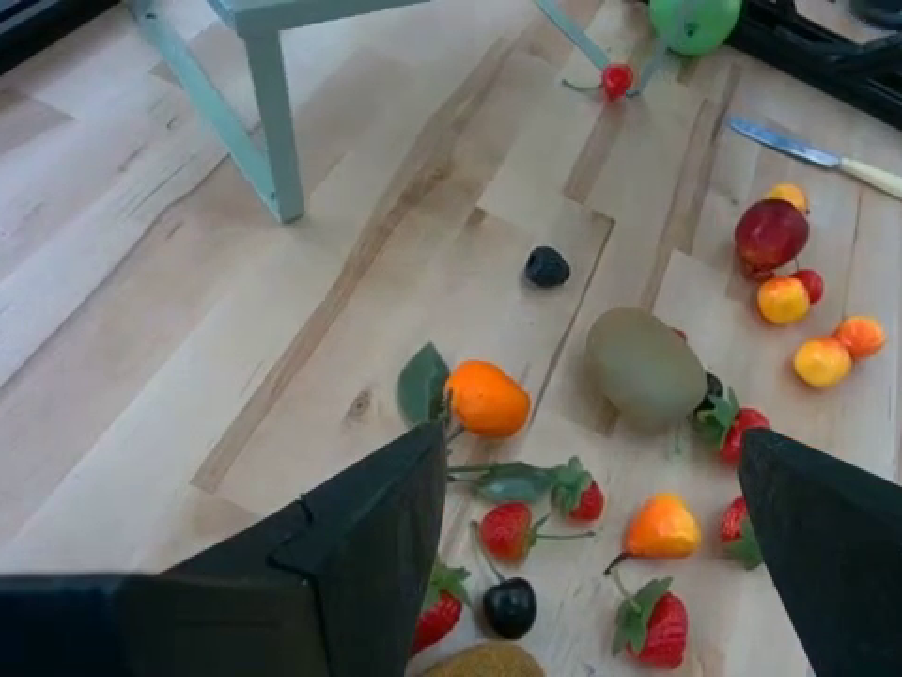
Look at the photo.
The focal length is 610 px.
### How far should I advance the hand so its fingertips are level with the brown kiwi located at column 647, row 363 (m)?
0.201 meters

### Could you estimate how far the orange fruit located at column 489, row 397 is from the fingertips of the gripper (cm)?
18.0 centimeters

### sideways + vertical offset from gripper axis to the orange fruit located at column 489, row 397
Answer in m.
left: 0.035 meters, down: 0.066 meters

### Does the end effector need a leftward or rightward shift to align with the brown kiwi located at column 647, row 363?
right

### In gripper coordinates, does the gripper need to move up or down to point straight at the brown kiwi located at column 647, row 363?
down

